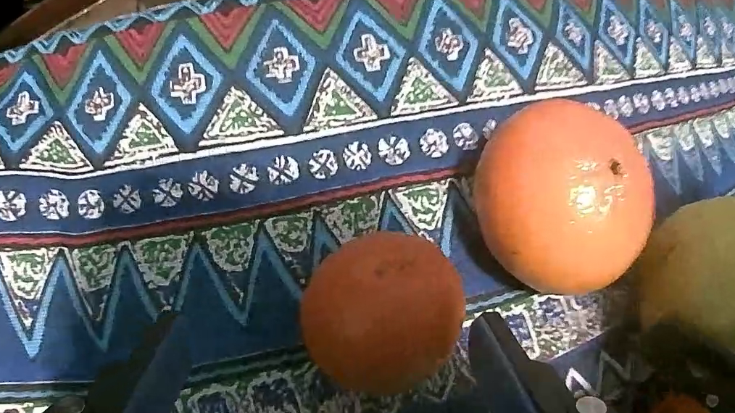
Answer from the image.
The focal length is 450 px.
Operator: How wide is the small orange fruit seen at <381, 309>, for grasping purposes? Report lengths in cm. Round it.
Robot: 4
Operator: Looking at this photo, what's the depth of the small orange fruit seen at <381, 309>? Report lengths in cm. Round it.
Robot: 11
